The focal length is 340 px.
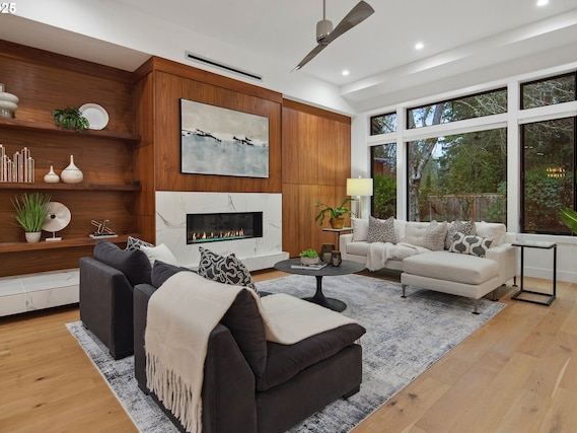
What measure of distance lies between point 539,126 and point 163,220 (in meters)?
5.51

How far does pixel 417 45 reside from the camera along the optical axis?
495cm

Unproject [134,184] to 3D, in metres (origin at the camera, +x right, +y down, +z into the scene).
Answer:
(-2.11, -0.45, 4.73)

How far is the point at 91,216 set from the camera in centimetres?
457

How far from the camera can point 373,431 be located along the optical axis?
5.74 feet

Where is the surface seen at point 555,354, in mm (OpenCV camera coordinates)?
(2033, 1051, 2574)

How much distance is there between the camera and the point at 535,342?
9.17ft

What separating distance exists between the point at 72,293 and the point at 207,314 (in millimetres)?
3048

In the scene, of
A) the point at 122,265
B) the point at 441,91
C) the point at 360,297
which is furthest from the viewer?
the point at 441,91

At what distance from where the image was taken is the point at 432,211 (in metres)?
6.21

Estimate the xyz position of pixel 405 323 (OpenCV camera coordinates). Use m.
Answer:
(1.10, 1.01, 3.21)

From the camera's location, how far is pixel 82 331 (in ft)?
10.3

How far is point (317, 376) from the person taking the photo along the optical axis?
5.90 ft

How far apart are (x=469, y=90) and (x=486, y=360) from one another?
462 cm

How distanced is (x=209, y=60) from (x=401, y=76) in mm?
3168

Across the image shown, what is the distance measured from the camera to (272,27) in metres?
4.50

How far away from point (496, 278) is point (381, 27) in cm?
341

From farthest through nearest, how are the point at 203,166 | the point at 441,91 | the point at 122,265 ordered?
1. the point at 441,91
2. the point at 203,166
3. the point at 122,265

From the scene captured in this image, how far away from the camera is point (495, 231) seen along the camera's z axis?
13.8ft

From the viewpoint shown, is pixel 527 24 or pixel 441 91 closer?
pixel 527 24

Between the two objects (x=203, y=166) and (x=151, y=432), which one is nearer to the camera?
(x=151, y=432)

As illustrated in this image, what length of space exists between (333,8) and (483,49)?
233 centimetres

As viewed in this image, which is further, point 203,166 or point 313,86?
point 313,86
